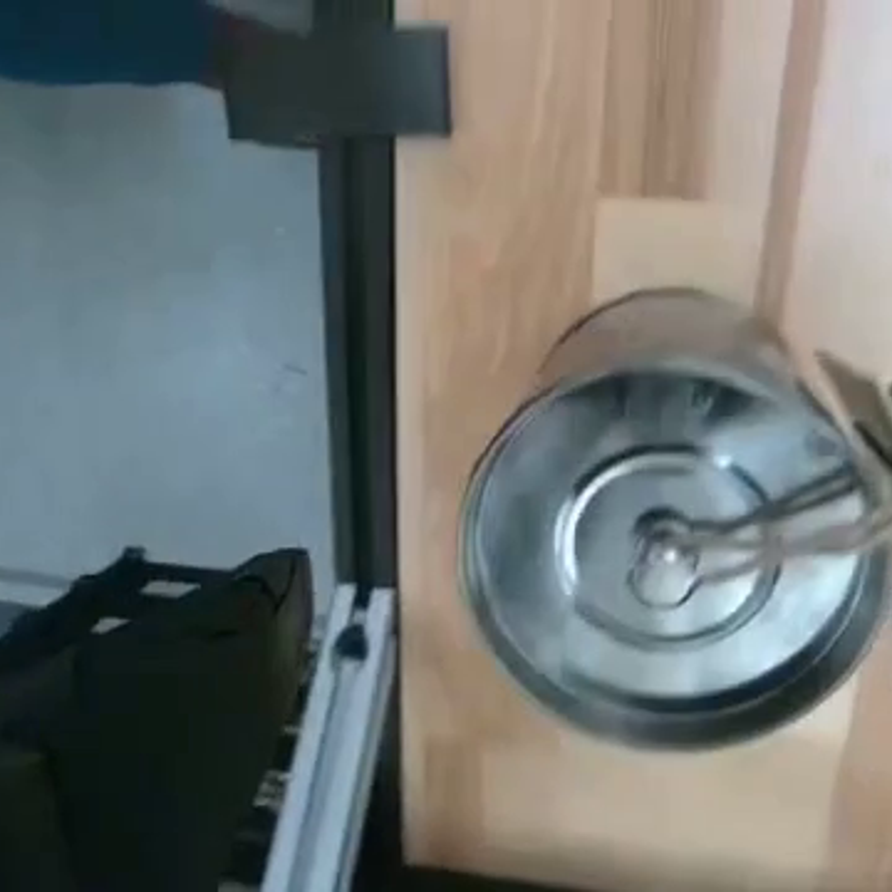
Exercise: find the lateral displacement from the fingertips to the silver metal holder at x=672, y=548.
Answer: right: 0.5 in
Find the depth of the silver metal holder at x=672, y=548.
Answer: 5.3 in
